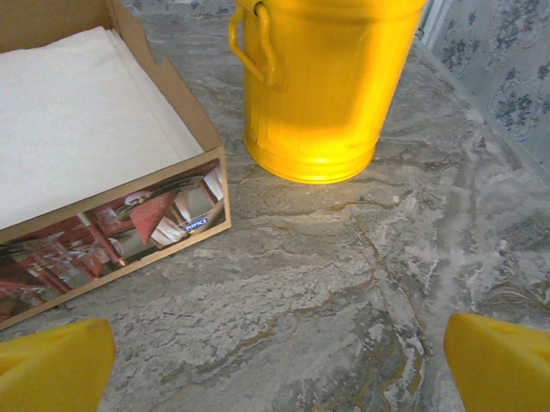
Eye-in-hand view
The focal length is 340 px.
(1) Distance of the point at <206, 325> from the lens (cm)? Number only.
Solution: 15.0
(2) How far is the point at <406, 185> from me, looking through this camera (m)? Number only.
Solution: 0.214
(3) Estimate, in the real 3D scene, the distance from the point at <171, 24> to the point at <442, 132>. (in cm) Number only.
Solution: 28.1
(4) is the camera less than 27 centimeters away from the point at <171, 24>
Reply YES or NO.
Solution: NO
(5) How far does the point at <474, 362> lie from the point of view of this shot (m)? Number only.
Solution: 0.081
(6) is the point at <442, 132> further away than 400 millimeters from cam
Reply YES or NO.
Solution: NO
